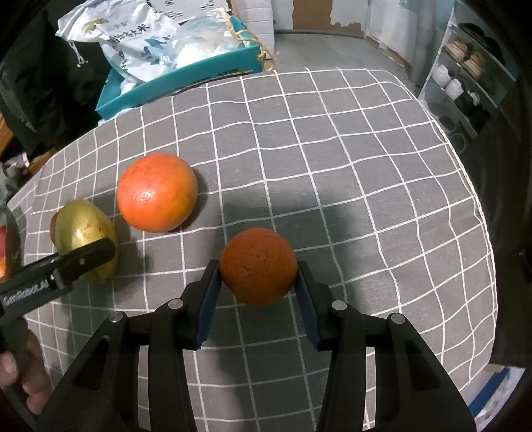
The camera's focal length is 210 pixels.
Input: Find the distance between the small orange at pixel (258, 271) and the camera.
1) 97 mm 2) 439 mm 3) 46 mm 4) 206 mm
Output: 1
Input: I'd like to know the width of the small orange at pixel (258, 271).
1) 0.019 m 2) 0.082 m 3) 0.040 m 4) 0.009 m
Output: 3
